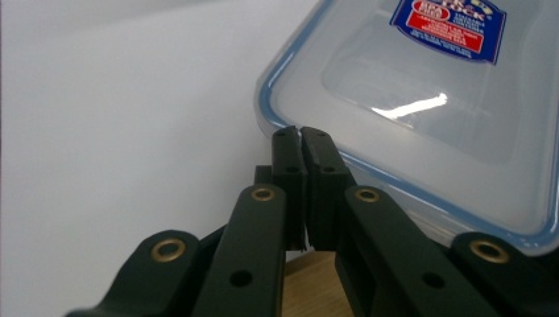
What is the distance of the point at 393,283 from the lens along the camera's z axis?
5.2cm

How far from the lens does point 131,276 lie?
2.13 inches

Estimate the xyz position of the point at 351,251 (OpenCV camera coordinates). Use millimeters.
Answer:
(19, 25, 76)

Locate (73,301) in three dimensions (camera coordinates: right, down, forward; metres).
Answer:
(-0.100, 0.069, 0.137)

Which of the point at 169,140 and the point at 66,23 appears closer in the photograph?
the point at 169,140

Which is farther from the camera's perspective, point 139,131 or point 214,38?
point 214,38

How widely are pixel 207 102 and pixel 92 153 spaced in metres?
0.076

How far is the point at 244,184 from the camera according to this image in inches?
6.71

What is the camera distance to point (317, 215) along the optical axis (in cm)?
8.6

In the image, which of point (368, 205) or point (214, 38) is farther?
point (214, 38)

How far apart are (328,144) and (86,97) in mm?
172

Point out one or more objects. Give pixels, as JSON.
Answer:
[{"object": "container", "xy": [422, 119]}]

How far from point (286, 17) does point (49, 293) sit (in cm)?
23.8

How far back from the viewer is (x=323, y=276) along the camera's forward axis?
16.6 centimetres

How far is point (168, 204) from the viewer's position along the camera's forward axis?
0.528ft

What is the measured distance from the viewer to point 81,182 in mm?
163

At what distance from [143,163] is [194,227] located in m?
0.052

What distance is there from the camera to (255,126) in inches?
7.38
